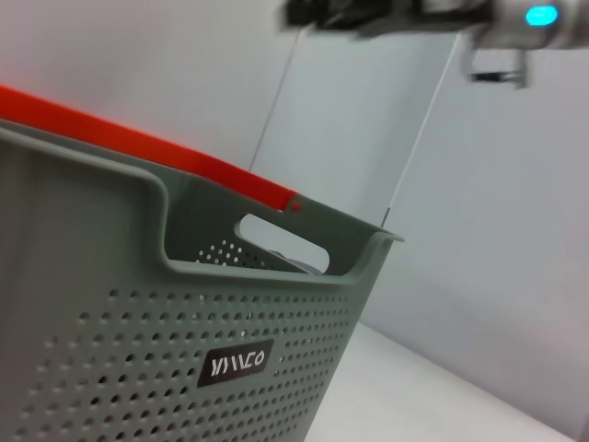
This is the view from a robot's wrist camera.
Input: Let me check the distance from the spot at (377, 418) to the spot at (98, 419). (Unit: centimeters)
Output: 41.0 centimeters
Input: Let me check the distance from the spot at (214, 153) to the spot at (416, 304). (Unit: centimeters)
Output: 49.5 centimeters
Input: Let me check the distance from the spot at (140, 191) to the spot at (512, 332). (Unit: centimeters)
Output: 78.2 centimeters
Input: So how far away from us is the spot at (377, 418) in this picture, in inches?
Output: 23.7 inches
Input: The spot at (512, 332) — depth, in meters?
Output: 0.867 meters
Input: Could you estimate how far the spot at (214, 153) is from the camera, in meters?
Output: 0.607 meters
